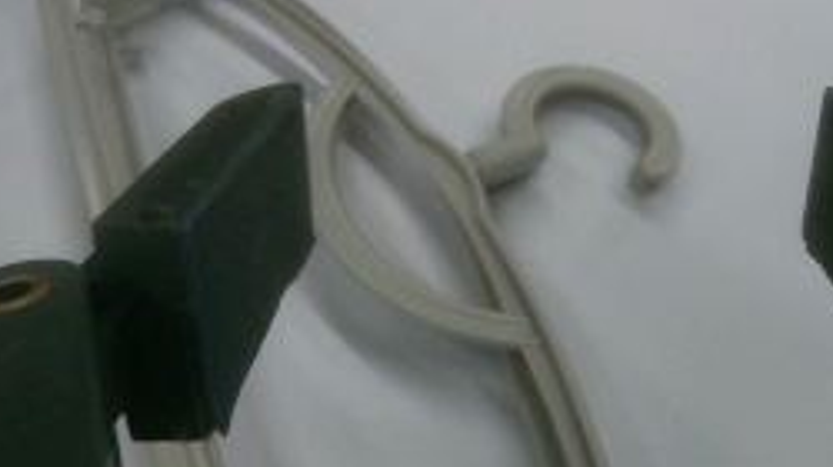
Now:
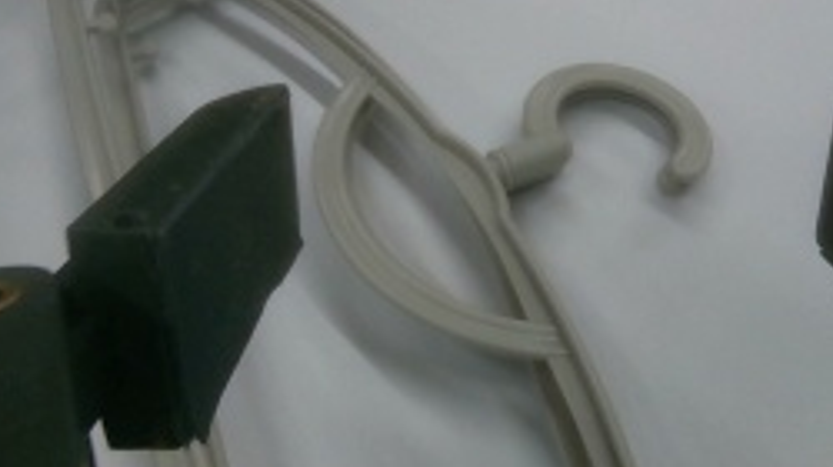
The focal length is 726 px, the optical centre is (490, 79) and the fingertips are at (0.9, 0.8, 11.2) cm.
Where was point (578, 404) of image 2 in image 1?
[550, 392]
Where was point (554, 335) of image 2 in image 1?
[528, 326]
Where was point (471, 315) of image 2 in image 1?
[449, 306]
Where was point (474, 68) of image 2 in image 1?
[455, 67]
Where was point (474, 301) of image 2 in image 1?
[452, 293]
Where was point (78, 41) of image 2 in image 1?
[67, 36]
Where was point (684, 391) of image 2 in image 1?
[651, 379]
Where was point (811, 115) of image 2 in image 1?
[777, 117]
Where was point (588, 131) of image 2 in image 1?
[563, 131]
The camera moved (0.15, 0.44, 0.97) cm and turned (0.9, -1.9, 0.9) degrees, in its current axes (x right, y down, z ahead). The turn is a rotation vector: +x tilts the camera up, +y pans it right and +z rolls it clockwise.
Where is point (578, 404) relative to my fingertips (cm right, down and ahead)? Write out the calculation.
Same point in image 1: (550, 392)
Lens distortion: small
Without the rotation = (550, 392) rotated by (-0.9, 1.9, -0.9) degrees = (580, 406)
Disparity in x = 580 - 578 = 2 px, too small to triangulate
Depth ≈ 18.0 cm
Right of the camera = (x - centre x) × depth / focal length = (578 - 490) × 18.0 / 726 = 2.2 cm
Down from the camera = (y - centre y) × depth / focal length = (404 - 79) × 18.0 / 726 = 8.1 cm
Offset = (right, down, depth) - fingertips = (2.2, 8.1, 18.0) - (0.9, 0.8, 11.2) = (1.3, 7.3, 6.8) cm
Between the fingers? no
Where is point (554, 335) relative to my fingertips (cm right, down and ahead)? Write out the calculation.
Same point in image 1: (528, 326)
Lens distortion: small
Without the rotation = (528, 326) rotated by (-0.9, 1.9, -0.9) degrees = (556, 339)
Disparity in y = 339 - 335 = 4 px, too small to triangulate
Depth ≈ 19.2 cm
Right of the camera = (x - centre x) × depth / focal length = (554 - 490) × 19.2 / 726 = 1.7 cm
Down from the camera = (y - centre y) × depth / focal length = (335 - 79) × 19.2 / 726 = 6.8 cm
Offset = (right, down, depth) - fingertips = (1.7, 6.8, 19.2) - (0.9, 0.8, 11.2) = (0.8, 6.0, 8.0) cm
Between the fingers? no
